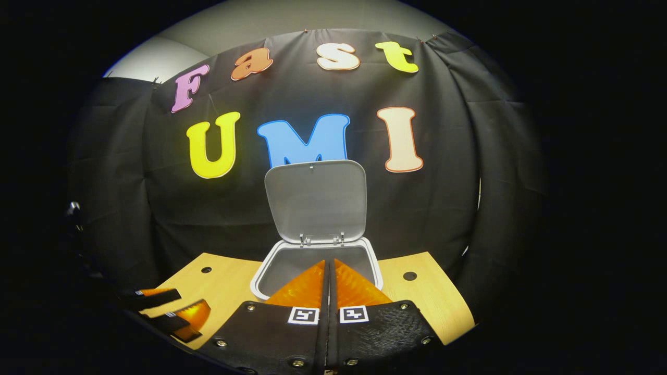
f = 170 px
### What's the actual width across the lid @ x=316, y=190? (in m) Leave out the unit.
0.198

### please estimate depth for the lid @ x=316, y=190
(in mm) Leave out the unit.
319

